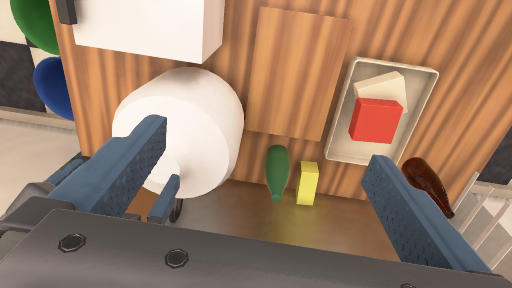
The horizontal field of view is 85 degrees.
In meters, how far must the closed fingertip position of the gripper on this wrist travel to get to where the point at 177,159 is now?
0.430

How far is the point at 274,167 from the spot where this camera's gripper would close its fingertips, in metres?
0.575

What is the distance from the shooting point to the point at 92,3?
483 millimetres

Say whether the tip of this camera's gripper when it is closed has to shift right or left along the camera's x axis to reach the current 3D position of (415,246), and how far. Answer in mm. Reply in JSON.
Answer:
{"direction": "right", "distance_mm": 53}

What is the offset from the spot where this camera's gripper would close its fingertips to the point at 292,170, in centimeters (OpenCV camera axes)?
(10.6, 7.8, 70.7)

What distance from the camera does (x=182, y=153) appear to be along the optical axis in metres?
0.560

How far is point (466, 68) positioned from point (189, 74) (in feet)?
2.175

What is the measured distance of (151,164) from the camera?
131 millimetres

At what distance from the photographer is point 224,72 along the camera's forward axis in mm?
726

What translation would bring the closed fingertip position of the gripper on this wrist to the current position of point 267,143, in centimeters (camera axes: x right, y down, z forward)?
(2.7, -0.5, 66.7)

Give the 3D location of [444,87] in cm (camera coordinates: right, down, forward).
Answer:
(47.3, -14.2, 69.8)

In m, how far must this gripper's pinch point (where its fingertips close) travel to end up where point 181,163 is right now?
0.436

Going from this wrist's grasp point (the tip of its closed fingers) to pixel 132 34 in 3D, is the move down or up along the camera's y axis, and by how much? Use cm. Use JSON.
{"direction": "up", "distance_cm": 20.2}

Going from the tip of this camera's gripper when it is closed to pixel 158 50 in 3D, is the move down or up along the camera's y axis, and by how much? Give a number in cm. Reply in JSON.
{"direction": "up", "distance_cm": 17.6}

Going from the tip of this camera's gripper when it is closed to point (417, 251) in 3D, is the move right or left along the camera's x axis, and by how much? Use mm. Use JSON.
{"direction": "right", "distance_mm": 53}

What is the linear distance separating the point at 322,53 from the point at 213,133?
13.05 inches

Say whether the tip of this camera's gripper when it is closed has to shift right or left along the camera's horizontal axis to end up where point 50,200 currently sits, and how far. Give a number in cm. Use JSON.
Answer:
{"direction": "left", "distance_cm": 6.3}

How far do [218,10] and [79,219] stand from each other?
0.609 meters

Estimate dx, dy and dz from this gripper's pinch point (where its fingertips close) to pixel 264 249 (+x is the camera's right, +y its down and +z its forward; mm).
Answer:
(-5, 20, -90)

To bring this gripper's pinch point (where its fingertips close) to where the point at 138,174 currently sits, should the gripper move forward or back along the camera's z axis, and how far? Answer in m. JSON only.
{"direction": "back", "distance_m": 0.038}
